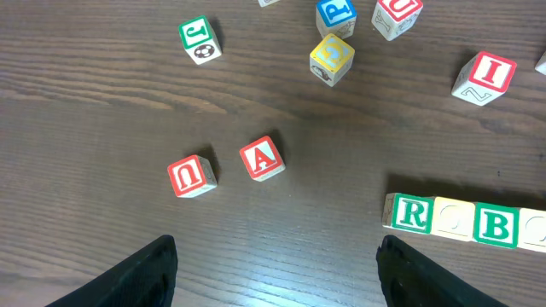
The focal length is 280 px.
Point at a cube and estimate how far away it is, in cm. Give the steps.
Pixel: (200, 42)
Opposite edges: (183, 47), (215, 34)
Size in the image = sqrt((215 - 183)^2 + (47 - 34)^2) = 35 px
True size: about 3.4 cm
Depth = focal length * true size / size in the image = 280 * 3.4 / 35 = 27.2 cm
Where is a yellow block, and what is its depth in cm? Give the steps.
Pixel: (333, 54)
Opposite edges: (322, 66), (342, 40)
Size in the image = sqrt((342 - 322)^2 + (66 - 40)^2) = 33 px
True size: about 3.0 cm
Depth = focal length * true size / size in the image = 280 * 3.0 / 33 = 25.5 cm
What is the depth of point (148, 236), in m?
0.275
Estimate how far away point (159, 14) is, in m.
0.321
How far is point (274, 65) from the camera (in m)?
0.289
